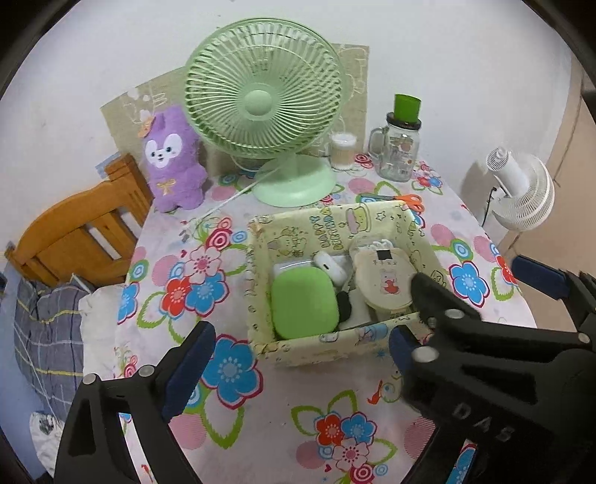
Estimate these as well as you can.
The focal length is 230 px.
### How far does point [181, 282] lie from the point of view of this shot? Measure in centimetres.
33.6

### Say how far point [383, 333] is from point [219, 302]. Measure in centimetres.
23.0

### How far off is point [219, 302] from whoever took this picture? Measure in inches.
12.2

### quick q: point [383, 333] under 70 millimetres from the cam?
no

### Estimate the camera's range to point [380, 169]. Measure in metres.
0.449

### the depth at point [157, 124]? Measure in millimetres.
336

